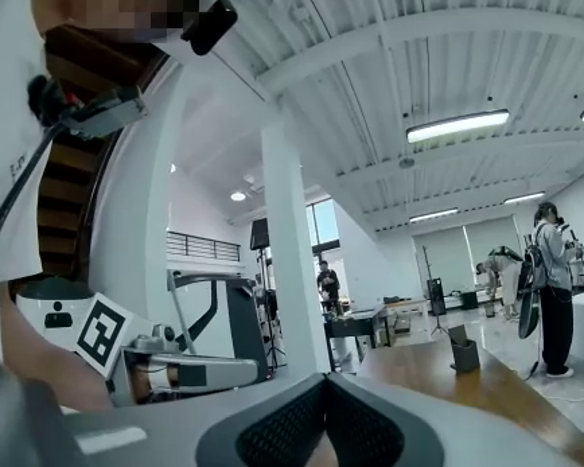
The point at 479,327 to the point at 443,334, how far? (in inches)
Roughly 28.4 in in a straight line.

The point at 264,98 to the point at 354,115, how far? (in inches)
Roughly 40.6 in in a straight line.

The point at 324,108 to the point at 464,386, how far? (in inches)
Roughly 96.3 in in a straight line.

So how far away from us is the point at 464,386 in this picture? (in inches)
14.6 in from the camera.

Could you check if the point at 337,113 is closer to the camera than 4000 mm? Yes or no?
yes

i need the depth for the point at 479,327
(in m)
That's 2.405 m.

